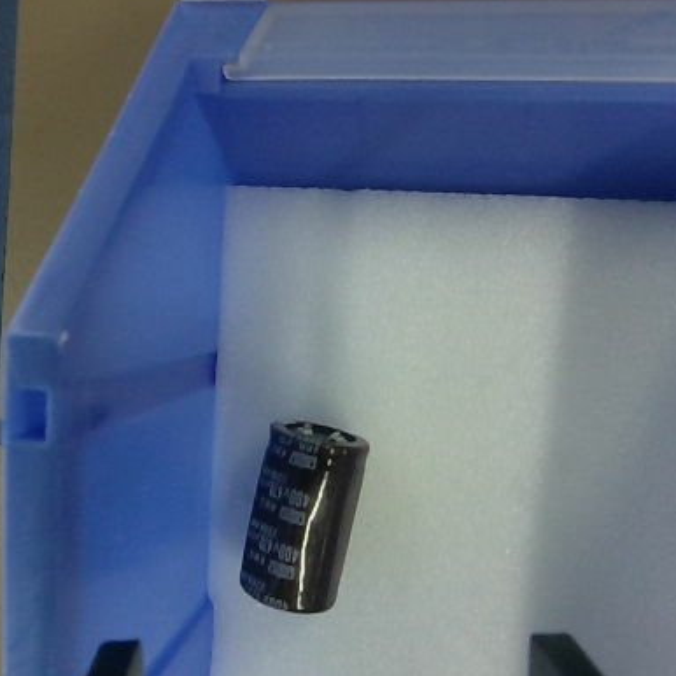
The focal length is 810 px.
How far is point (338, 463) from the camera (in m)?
0.23
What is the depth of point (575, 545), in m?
0.25
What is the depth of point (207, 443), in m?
0.26
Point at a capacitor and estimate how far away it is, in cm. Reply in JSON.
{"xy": [309, 485], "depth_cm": 23.2}
